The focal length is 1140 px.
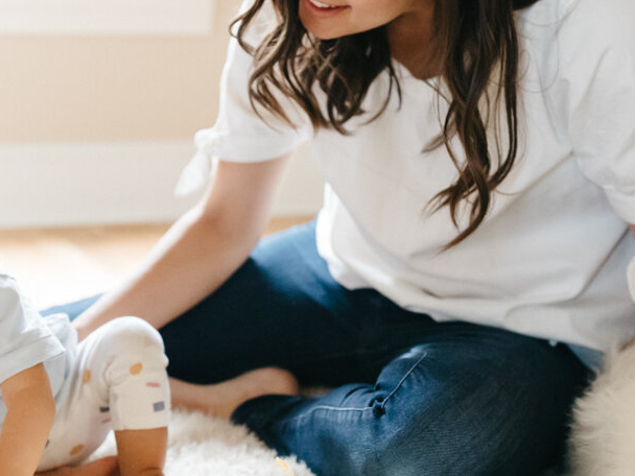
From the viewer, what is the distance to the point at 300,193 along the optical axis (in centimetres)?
309

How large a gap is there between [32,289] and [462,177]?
1162mm

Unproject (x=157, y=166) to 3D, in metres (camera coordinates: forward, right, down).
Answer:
(2.93, -0.41, -0.18)

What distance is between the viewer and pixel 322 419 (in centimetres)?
127

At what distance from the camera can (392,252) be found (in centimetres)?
137

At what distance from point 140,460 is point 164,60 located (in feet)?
6.02

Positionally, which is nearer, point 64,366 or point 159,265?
point 64,366

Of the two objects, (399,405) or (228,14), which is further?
(228,14)

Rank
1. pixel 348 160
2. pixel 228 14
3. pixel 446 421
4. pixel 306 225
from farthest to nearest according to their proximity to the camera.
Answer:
1. pixel 228 14
2. pixel 306 225
3. pixel 348 160
4. pixel 446 421

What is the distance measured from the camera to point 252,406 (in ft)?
4.64

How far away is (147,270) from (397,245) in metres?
0.33

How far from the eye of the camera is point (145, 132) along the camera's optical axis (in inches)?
115

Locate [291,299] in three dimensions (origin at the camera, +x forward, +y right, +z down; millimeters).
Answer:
(1481, -34, 80)

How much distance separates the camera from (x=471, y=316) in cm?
131

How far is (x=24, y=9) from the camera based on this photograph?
273 cm

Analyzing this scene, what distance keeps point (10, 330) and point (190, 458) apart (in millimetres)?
319

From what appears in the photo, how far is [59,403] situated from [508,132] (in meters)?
0.57

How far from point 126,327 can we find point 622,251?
0.57 meters

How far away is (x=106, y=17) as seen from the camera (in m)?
2.80

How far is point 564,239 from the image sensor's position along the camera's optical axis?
1274 millimetres

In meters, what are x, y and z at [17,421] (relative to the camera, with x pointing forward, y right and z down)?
(1.06, -0.28, 0.17)

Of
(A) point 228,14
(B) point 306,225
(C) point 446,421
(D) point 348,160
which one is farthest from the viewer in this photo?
(A) point 228,14

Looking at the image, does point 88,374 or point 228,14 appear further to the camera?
point 228,14
